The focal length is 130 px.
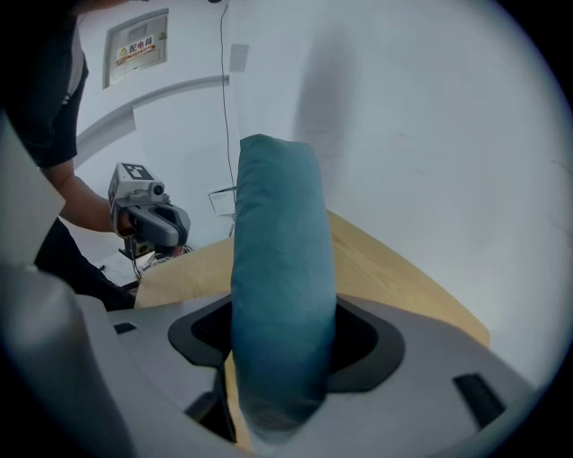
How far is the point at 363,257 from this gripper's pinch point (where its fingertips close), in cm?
27.1

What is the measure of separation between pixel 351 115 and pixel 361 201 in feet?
0.729

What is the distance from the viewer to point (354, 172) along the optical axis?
32.3 cm

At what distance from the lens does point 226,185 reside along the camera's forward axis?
965 mm

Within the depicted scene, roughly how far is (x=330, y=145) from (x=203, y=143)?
85.0 cm

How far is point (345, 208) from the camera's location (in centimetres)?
40.2

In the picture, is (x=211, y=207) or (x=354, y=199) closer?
(x=354, y=199)

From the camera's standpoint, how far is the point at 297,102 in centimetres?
36.8

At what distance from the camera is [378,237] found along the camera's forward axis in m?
0.328

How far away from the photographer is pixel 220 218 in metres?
1.091

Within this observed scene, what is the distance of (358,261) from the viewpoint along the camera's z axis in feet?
0.956

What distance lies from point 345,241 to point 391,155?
235 mm

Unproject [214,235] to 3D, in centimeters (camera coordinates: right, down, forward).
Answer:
(-67.0, 6.9, 115.5)

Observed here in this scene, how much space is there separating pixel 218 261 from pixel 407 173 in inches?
18.02

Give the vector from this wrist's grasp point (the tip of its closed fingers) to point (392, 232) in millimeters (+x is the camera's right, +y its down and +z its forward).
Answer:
(265, -43, 178)

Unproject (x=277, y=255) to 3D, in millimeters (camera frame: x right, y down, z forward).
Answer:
(-4, 13, 62)

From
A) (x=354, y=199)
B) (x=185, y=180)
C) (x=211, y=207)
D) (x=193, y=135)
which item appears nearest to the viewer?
(x=354, y=199)

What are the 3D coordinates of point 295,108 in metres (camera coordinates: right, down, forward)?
(0.027, -0.428, 0.392)

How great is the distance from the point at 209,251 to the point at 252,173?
1.071 ft

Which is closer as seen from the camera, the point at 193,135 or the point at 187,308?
the point at 187,308

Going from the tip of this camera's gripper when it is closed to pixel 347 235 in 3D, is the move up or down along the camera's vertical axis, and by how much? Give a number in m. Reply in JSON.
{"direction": "up", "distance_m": 0.032}

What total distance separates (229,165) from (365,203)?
36.82 inches

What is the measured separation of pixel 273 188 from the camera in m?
0.071

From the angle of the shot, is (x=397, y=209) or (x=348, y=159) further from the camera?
(x=348, y=159)

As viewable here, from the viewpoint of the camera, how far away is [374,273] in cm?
26.0

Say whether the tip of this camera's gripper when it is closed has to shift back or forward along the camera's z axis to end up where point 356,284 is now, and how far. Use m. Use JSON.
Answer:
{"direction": "forward", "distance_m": 0.141}

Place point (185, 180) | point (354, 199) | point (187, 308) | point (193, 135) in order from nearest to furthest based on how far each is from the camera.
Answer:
point (187, 308), point (354, 199), point (193, 135), point (185, 180)
